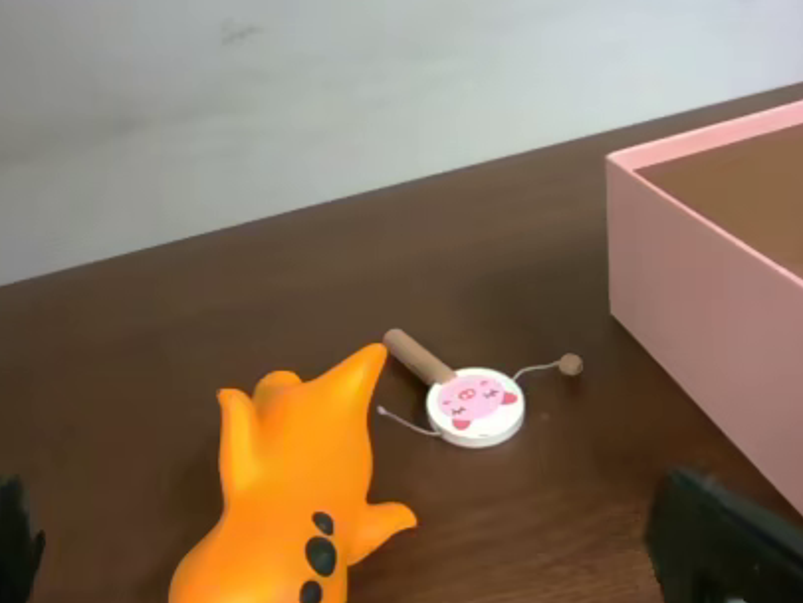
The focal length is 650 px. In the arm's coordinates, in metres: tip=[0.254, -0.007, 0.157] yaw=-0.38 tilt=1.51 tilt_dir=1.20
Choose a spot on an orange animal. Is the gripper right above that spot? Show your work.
Orange animal: pixel (260, 576)
Spot straight below the gripper: below the picture
Error right in the picture: about -0.054 m
Error up in the picture: about 0.068 m
Picture right, in the arm's axes = (cos(yaw), sin(yaw)) = (cos(-0.38), sin(-0.38)) = (0.929, -0.371)
Picture up, in the arm's axes = (-sin(yaw), cos(yaw)) = (0.371, 0.929)
Move = error right * picture right + error up * picture up = -0.054 * (0.929, -0.371) + 0.068 * (0.371, 0.929) = (-0.025, 0.083) m
Goal = tip + move = (0.254, -0.007) + (-0.025, 0.083) = (0.229, 0.076) m
Length of the move = sqrt((-0.025)^2 + 0.083^2) = 0.087 m
Lined up (within 0.02 m)? 0.087 >= 0.02, so no
